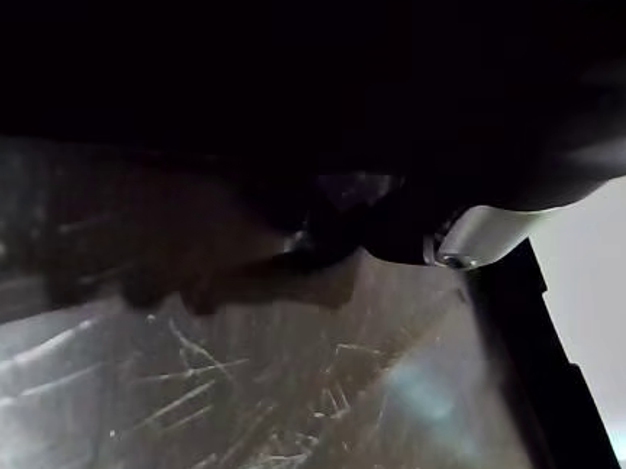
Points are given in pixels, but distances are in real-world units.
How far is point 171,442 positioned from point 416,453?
0.288 feet

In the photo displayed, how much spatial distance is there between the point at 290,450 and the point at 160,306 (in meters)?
0.04

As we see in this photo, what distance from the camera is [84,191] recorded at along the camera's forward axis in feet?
0.27

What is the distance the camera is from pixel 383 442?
0.12 metres

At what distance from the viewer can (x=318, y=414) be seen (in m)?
0.11

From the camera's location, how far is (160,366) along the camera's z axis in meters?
0.08

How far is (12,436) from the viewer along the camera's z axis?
0.06 metres

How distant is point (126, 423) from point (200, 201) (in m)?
0.05

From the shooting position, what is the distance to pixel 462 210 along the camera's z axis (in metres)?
0.10

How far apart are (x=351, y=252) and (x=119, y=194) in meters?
0.07

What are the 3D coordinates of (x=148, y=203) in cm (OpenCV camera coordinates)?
(-3.6, -0.7, 9.3)

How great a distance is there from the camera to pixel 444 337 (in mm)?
171

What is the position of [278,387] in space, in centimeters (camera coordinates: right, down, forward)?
(-0.8, 3.7, 10.2)

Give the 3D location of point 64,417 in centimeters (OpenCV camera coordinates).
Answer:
(-4.0, 2.9, 6.5)

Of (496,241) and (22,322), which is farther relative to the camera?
(496,241)

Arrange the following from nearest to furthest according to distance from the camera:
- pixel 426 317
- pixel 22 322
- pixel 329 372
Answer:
pixel 22 322, pixel 329 372, pixel 426 317

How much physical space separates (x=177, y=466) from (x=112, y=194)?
2.16 inches

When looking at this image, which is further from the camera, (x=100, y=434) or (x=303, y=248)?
(x=303, y=248)

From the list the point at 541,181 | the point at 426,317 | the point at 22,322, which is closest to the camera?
the point at 22,322

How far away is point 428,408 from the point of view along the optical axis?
0.15 m

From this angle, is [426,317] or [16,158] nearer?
[16,158]

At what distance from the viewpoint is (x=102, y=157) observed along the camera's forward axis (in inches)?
3.43
